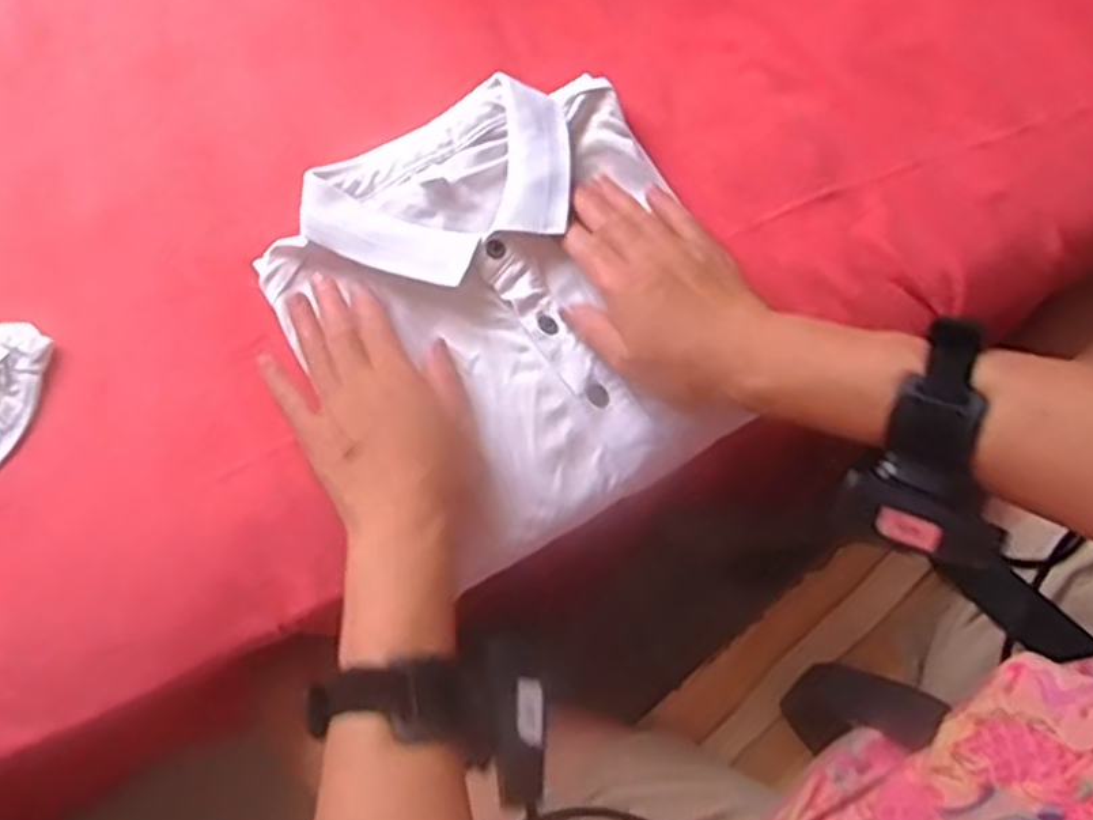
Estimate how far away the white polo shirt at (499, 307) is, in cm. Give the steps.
Endpoints: (409, 132), (612, 507)
Real size ≈ 25.1 cm
Size in the image = √((612 - 409)² + (507 - 132)²) = 426 px
Focal length ≈ 920 px
Distance from the camera = focal length × real size / size in the image = 920 × 25.1 / 426 = 54.2 cm
